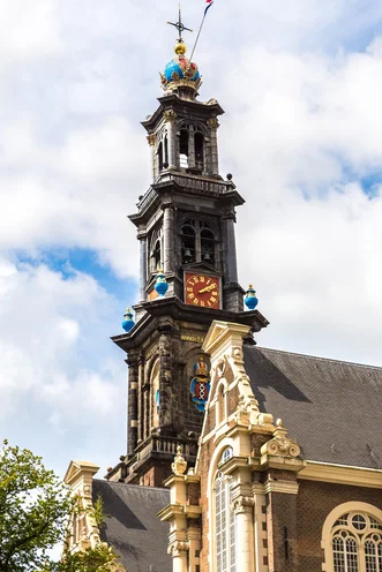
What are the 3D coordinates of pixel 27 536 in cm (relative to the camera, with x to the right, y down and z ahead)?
(-587, 899, 4099)

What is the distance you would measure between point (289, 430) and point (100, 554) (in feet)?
28.8

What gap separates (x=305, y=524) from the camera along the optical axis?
42.5 meters

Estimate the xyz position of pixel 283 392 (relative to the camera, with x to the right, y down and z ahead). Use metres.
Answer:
(3.82, 4.42, 47.44)

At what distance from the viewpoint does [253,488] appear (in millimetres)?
42746

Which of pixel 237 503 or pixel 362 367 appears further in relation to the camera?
pixel 362 367

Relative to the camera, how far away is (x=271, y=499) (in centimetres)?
4188

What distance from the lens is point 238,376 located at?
46.6 meters

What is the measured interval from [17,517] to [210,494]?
879 centimetres

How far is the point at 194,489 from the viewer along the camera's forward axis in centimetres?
4821

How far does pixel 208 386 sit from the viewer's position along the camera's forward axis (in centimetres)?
7610

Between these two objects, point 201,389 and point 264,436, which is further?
point 201,389

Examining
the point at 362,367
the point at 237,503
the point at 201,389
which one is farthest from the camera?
the point at 201,389

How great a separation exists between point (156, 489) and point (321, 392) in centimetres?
1653

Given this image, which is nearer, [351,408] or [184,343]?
[351,408]

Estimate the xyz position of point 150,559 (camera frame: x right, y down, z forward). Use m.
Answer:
(-1.93, 13.12, 54.83)

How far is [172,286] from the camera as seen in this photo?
77997 millimetres

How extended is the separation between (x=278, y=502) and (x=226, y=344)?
8.53 metres

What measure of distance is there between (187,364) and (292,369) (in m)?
28.2

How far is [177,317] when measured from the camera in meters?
77.4

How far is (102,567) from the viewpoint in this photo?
4247cm

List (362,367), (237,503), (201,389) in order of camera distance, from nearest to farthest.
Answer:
(237,503) → (362,367) → (201,389)

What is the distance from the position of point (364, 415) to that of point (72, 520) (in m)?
13.3
